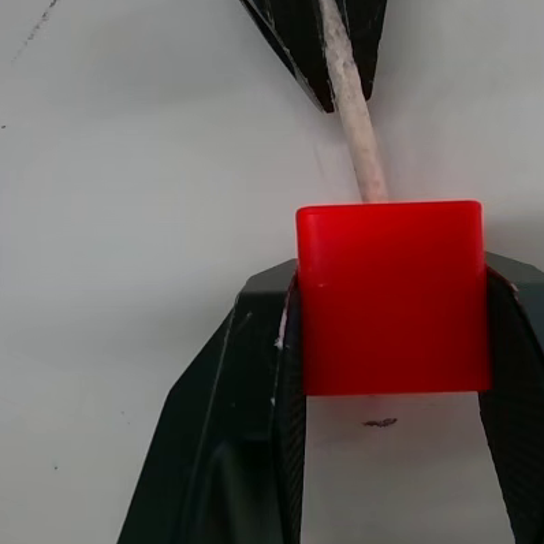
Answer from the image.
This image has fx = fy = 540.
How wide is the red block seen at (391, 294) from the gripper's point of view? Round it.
1 in wide.
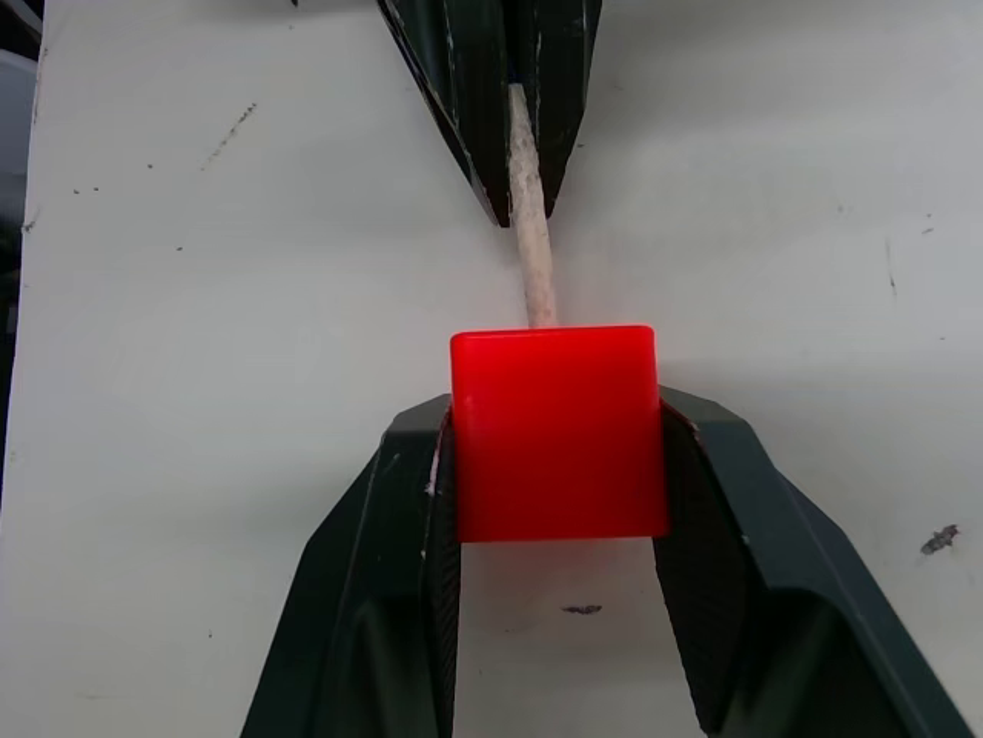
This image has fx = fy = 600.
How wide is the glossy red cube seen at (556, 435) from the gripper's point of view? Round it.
1 in wide.
